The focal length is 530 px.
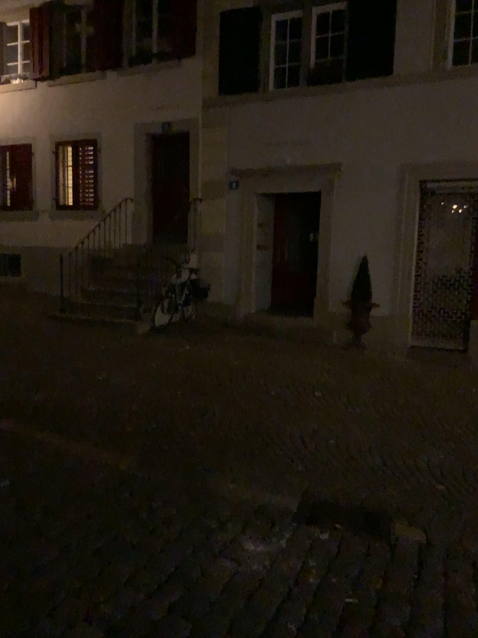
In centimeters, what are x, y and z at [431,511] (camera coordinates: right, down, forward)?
(122, 126, 336)

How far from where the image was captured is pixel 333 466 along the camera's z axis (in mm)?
3928

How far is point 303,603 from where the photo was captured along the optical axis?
7.46 ft

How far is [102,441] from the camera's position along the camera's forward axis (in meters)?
3.96

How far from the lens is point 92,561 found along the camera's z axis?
2408mm

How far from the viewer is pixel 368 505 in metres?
3.34

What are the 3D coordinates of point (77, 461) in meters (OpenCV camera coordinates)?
(-1.08, 1.00, 3.55)

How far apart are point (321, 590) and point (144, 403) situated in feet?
9.46

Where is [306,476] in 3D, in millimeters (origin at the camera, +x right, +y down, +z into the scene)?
(476, 1144, 3701)

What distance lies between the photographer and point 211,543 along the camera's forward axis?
8.84ft

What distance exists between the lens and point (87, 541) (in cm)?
257

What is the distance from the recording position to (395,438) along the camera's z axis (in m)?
4.60

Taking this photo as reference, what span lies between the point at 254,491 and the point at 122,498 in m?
0.83

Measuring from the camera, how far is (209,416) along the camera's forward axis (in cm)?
478

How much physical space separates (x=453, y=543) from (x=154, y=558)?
1.68m
